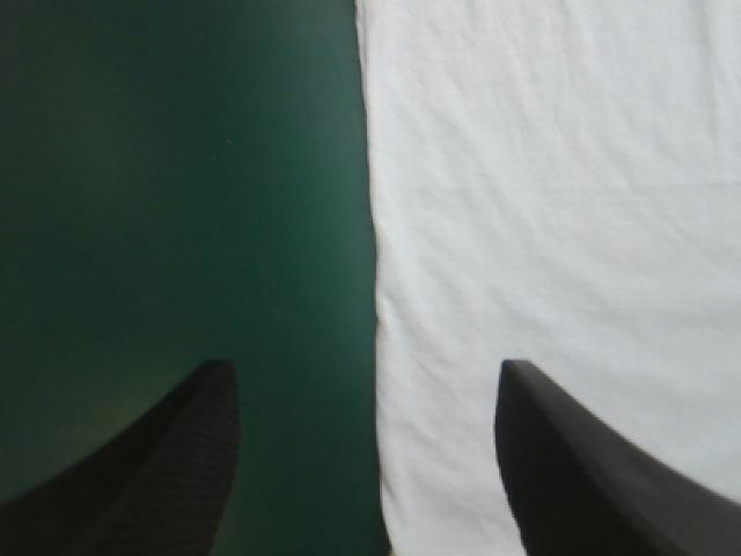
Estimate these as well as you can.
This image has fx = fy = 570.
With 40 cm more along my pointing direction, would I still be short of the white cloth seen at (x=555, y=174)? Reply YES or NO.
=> NO
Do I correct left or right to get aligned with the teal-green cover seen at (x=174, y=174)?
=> From what I can see, left.
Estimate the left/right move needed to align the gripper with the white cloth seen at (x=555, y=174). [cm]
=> Best guess: 10.3 cm to the right.
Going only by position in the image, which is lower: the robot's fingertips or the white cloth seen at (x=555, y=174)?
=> The robot's fingertips are lower in the image.
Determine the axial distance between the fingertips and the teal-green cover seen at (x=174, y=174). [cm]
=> 22.0 cm ahead.
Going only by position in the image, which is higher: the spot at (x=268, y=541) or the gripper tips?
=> The gripper tips are higher in the image.
